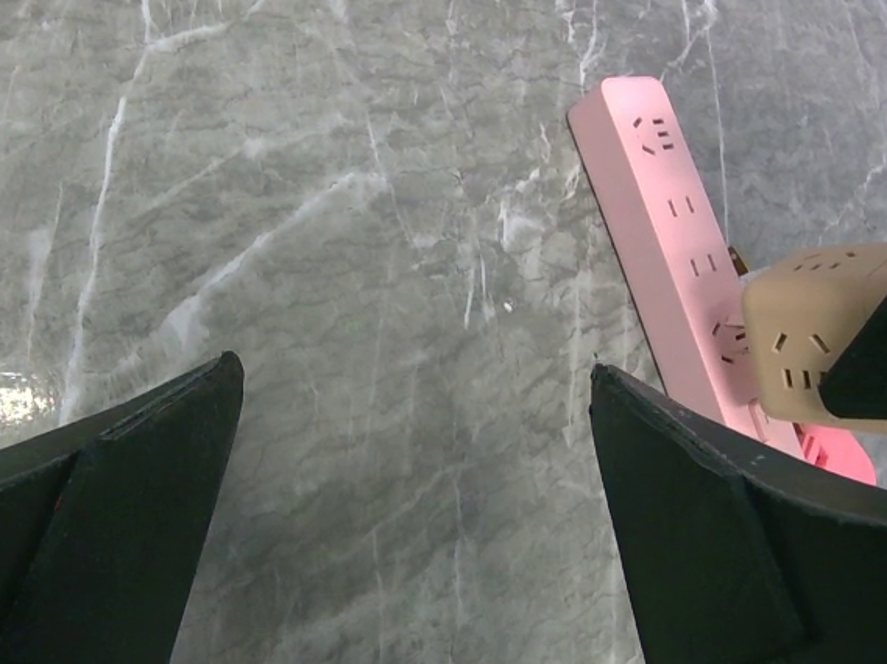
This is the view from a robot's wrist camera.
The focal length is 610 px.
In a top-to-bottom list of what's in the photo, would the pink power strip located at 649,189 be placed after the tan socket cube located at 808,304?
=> no
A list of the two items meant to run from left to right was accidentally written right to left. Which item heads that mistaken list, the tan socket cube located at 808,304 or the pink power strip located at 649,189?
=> the tan socket cube
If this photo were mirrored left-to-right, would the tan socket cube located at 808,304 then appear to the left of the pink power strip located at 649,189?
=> yes
